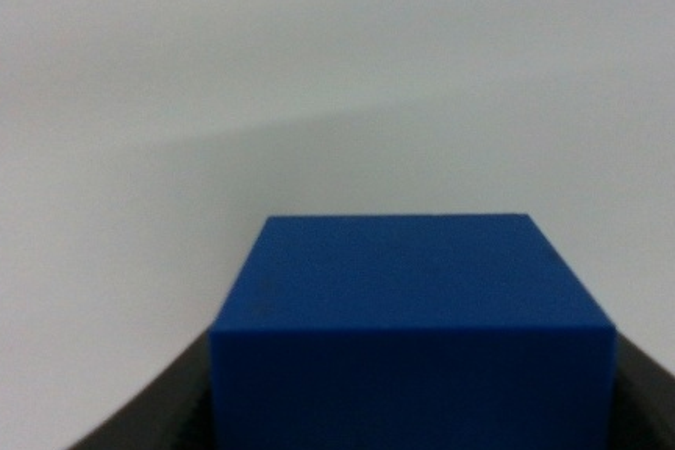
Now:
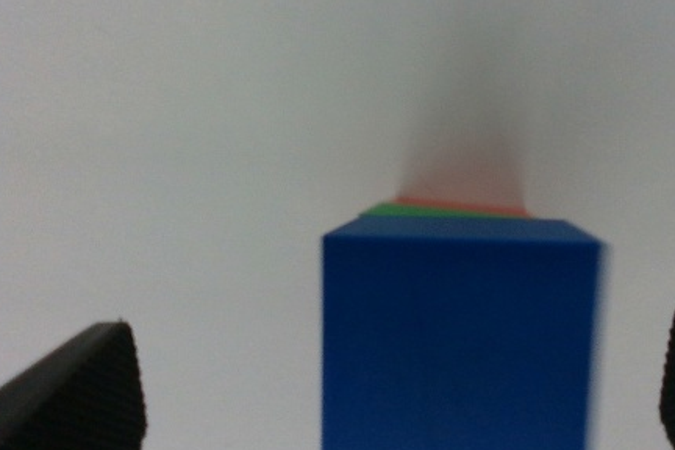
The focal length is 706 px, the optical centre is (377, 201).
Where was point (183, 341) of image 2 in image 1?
out of view
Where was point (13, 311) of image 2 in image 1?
out of view
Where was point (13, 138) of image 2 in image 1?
out of view
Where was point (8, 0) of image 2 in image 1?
out of view
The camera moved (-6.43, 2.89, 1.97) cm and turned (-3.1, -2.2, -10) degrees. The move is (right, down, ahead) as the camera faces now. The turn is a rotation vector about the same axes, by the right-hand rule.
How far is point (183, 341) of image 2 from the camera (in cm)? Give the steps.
Match in image 1: out of view, so can't triangulate
Estimated depth ~ 29.0 cm
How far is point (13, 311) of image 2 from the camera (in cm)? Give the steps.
Match in image 1: out of view, so can't triangulate
Estimated depth ~ 29.7 cm
